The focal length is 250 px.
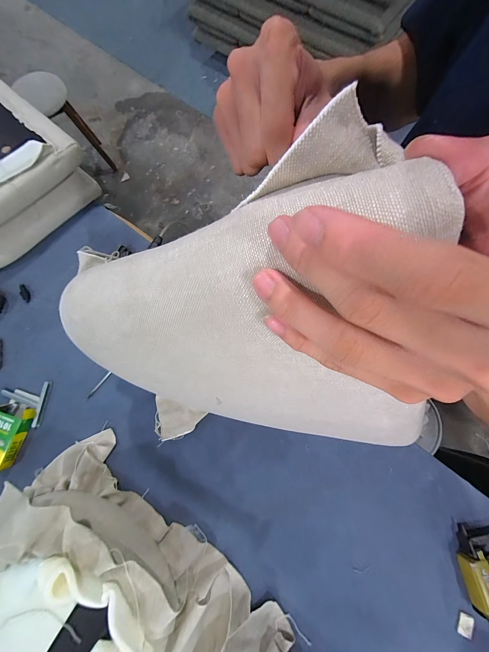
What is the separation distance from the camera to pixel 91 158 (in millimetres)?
1682

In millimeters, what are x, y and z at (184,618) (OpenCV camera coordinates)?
(-91, 440, 377)

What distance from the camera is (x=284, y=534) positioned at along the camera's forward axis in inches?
20.61

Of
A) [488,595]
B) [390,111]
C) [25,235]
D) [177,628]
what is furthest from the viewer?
[25,235]

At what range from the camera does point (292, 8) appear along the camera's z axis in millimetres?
1242

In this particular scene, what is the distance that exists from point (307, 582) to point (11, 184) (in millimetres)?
1045

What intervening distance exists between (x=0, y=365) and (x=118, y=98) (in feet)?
6.94

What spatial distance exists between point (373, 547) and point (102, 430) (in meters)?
0.64

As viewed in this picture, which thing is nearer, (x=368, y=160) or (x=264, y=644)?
(x=368, y=160)

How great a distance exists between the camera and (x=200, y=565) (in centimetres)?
50.6

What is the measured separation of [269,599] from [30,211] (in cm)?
99.8

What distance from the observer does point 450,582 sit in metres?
0.51

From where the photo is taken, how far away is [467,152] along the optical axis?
100 millimetres

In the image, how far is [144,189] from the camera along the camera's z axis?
1.61 m

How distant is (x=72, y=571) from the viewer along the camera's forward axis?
1.202 ft

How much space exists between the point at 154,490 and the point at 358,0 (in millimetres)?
1955

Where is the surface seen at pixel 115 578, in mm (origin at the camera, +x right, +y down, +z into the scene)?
(-197, 385, 383)

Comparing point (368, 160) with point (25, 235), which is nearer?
point (368, 160)

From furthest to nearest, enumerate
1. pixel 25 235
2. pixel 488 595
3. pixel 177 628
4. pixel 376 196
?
pixel 25 235 → pixel 488 595 → pixel 177 628 → pixel 376 196

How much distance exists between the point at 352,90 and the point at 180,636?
0.62m

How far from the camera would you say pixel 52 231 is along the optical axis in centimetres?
66.8

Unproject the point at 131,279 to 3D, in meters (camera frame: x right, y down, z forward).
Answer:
(-0.082, -0.034, 0.181)

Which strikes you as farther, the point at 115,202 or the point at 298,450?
the point at 115,202
